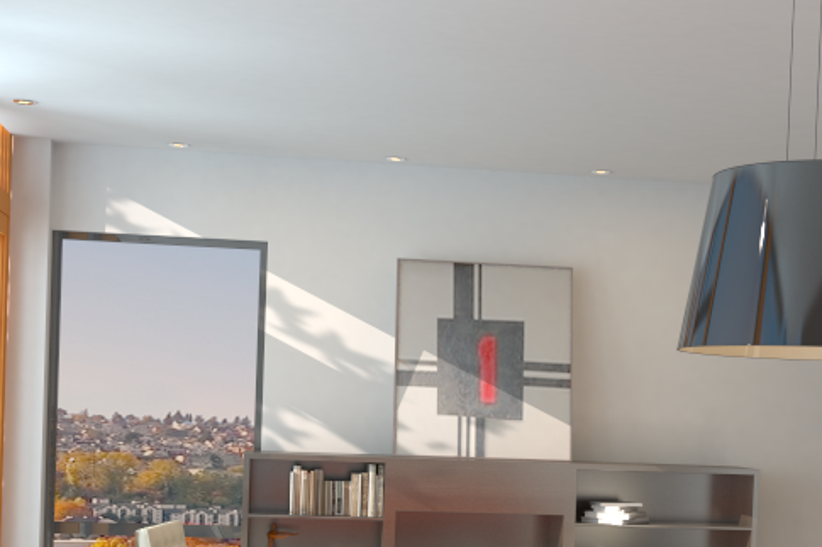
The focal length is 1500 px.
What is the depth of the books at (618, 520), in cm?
1009.8
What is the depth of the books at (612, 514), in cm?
1009.7
